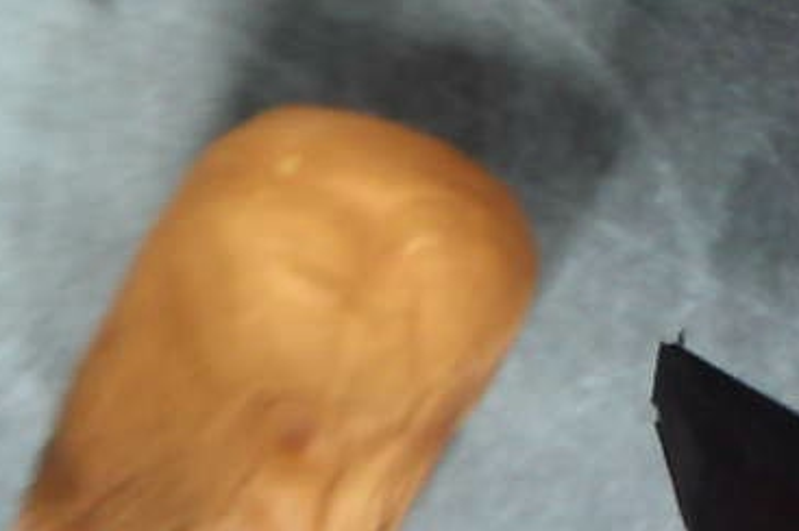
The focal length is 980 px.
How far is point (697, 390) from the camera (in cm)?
11.0
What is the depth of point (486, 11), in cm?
14.3
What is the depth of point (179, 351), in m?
0.11
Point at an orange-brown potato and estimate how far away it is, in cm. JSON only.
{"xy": [321, 303], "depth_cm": 10.8}
